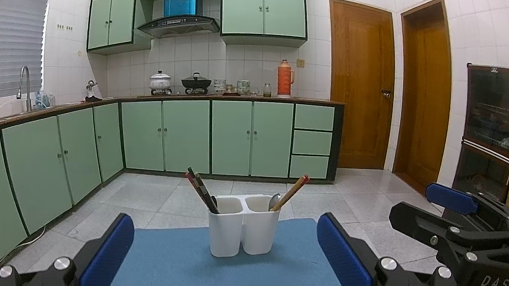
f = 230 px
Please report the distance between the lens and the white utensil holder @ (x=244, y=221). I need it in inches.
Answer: 17.6
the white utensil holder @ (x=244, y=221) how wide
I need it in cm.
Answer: 13.9
